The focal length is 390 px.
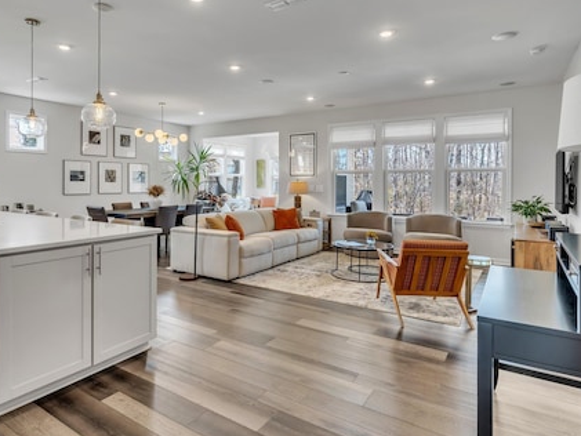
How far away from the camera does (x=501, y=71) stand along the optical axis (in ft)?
18.0

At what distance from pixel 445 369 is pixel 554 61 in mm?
4272

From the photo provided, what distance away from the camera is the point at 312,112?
8.25 metres

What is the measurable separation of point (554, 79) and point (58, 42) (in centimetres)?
668

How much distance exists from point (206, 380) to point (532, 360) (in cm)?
186

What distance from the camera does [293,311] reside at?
406cm

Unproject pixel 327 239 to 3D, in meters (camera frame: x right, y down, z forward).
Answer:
(0.71, 0.41, 8.09)

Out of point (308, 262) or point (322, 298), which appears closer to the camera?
point (322, 298)

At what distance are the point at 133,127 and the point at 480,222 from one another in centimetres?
711

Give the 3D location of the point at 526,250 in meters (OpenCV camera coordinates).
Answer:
(2.41, 0.32, 4.39)

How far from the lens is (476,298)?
4.76m

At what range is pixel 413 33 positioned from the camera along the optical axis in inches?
157

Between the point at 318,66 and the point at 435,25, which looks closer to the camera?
the point at 435,25

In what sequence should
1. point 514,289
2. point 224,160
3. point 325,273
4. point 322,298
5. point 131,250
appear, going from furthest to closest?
point 224,160
point 325,273
point 322,298
point 131,250
point 514,289

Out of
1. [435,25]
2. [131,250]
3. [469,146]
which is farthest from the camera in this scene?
[469,146]

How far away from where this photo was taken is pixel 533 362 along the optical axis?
60.0 inches

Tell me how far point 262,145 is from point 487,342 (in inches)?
445

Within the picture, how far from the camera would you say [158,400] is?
233 cm

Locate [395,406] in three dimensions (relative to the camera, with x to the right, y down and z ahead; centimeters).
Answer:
(59, 109, 243)

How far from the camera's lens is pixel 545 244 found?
4256mm

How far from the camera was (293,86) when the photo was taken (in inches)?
238

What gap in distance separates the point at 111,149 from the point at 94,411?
6788mm

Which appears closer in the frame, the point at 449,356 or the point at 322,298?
the point at 449,356
